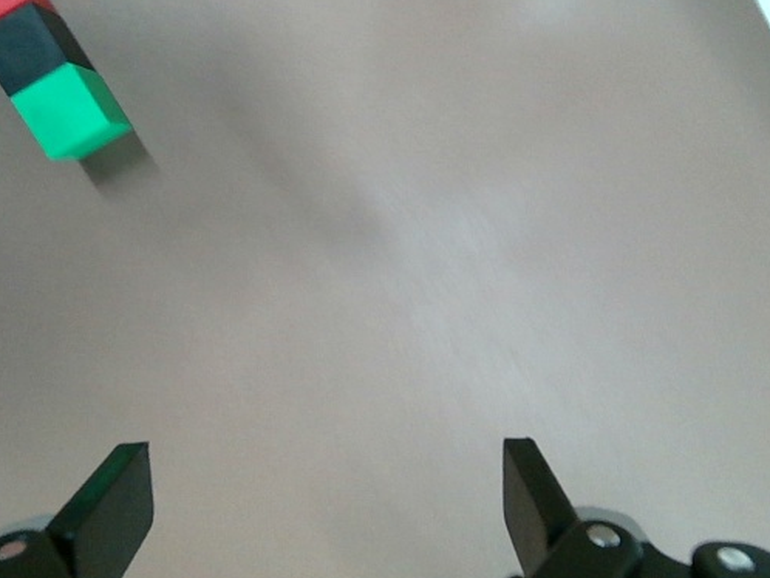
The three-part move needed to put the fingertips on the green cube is 130 mm left, 105 mm up and 134 mm forward.
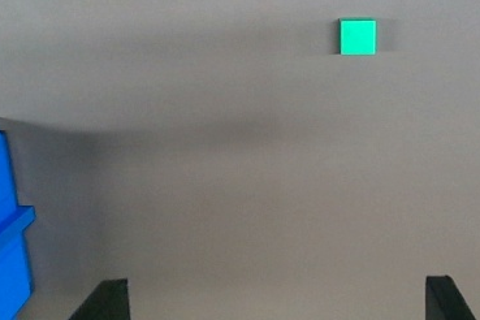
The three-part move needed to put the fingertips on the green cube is 62 mm right, 90 mm up and 366 mm forward.
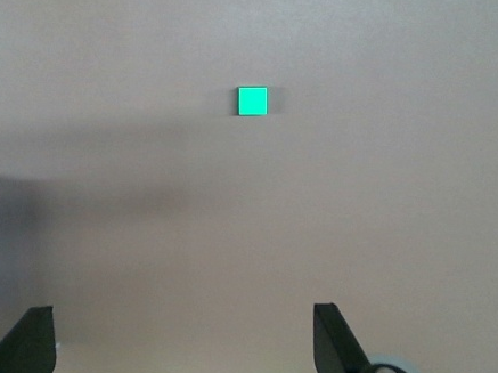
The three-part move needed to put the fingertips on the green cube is 64 mm right, 84 mm up and 410 mm forward.
